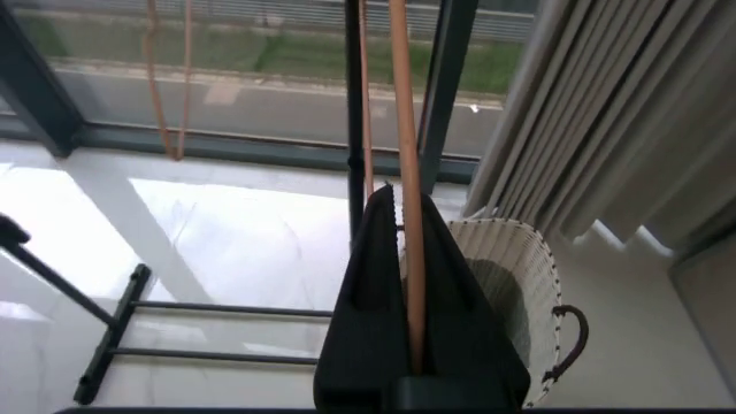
Camera-to-point (150, 147) range? [m] Format: JSON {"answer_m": 1.53}
Which one is closer to the lens, point (229, 353) or point (621, 261), in this image? Format: JSON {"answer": "point (229, 353)"}
what depth is point (243, 211) at
[m] Format: JSON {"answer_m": 1.40}
how far away is point (280, 193) from the camera in this shot
[m] Format: JSON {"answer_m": 1.46}
Tell me if point (278, 217) is nearer to the camera than 3 meters. Format: JSON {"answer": true}
How far does point (132, 148) lie from the point of view of this shot? [m] Format: JSON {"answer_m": 1.54}
